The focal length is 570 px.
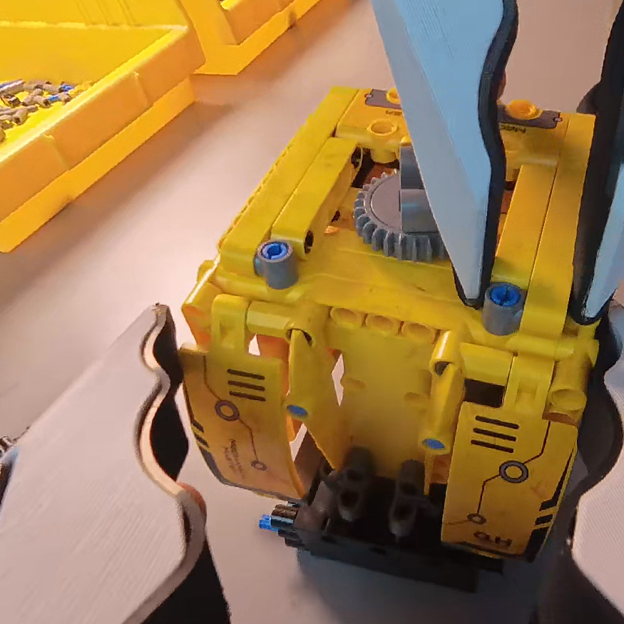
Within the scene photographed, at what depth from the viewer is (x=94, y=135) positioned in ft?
1.291

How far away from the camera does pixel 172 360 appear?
0.397 feet

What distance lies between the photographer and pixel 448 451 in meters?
0.128

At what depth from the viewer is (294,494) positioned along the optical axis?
0.493 ft

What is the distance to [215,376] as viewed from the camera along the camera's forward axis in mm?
133

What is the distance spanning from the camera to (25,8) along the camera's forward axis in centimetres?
52.0

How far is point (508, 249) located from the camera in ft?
0.381

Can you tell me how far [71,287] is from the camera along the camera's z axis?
34.5 centimetres

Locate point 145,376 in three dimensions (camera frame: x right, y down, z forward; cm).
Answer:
(-2.9, 1.3, 10.9)

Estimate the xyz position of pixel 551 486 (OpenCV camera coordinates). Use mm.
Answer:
(51, 37, 112)

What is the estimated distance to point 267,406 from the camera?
0.132 metres

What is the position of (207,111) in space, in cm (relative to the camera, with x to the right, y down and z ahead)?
(-7.3, -14.5, 46.3)
